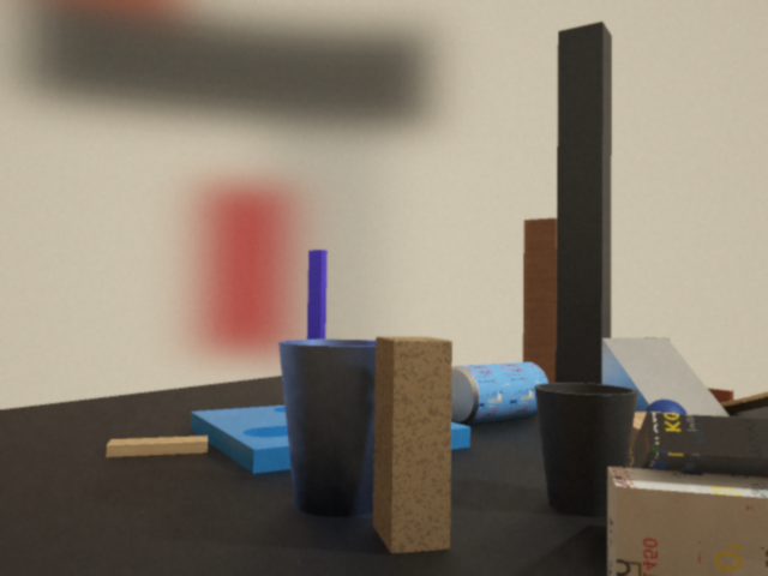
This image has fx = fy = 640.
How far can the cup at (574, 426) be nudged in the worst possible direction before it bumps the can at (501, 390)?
9.4 inches
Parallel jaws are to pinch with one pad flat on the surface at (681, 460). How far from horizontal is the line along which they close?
59 degrees
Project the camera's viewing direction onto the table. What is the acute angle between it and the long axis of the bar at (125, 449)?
74 degrees
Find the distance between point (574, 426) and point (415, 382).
4.9 inches
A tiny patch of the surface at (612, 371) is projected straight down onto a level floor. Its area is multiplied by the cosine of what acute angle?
90 degrees
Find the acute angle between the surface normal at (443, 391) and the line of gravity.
90 degrees
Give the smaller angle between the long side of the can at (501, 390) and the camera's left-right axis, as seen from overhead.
35 degrees
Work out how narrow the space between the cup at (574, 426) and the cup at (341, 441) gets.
3.6 inches
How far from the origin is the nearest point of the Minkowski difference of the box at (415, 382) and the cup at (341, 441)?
0.4 inches
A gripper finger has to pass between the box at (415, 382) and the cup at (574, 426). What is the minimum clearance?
3.2 inches
